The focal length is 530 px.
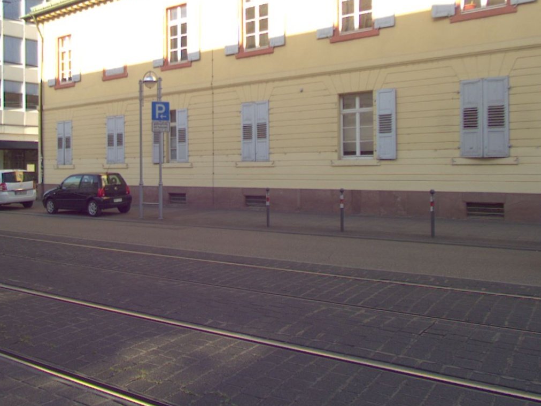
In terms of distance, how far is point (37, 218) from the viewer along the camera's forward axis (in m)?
17.8

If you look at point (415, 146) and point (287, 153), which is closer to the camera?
point (415, 146)

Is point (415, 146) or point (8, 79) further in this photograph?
point (8, 79)

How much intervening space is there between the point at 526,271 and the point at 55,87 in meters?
21.6

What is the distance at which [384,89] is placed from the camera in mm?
16278

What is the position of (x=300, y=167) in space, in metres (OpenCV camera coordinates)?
(0.94, -1.15, 17.82)

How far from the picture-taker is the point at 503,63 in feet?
48.6

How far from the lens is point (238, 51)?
18.7 meters

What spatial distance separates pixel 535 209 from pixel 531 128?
197 centimetres

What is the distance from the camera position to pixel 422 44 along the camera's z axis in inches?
618

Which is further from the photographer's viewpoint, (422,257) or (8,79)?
(8,79)

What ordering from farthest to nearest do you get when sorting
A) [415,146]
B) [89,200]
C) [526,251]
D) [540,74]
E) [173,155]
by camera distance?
[173,155], [89,200], [415,146], [540,74], [526,251]

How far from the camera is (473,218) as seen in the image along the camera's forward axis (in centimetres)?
1547

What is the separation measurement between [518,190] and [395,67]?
4511 millimetres

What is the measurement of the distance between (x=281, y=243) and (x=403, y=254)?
2503 mm

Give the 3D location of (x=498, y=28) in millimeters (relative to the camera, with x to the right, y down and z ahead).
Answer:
(5783, -4407, 14808)

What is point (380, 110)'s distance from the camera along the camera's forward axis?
16369 mm

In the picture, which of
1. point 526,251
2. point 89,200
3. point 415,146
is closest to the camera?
point 526,251

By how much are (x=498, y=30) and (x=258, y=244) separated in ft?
28.6

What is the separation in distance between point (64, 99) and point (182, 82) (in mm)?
7168

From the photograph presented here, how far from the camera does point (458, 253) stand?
1030 cm

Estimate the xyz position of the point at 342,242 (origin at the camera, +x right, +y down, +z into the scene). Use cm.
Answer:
(148, 79, 1184)

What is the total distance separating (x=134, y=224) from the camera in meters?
15.5
